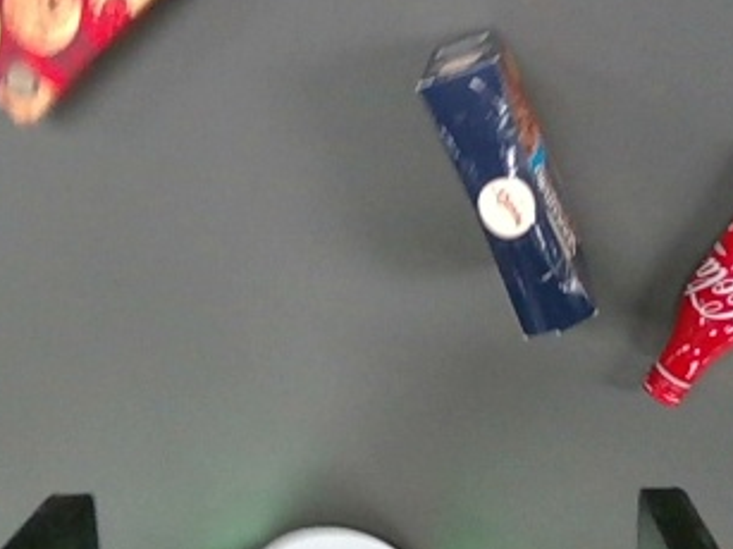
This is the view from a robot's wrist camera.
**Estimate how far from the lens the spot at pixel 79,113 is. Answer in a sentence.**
The estimated depth of the spot at pixel 79,113 from the camera is 0.560 m.

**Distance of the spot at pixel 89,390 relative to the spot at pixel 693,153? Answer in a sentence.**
The estimated distance from the spot at pixel 89,390 to the spot at pixel 693,153 is 0.418 m.

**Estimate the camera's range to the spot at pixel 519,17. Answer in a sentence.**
The range from the camera to the spot at pixel 519,17 is 0.502 m.

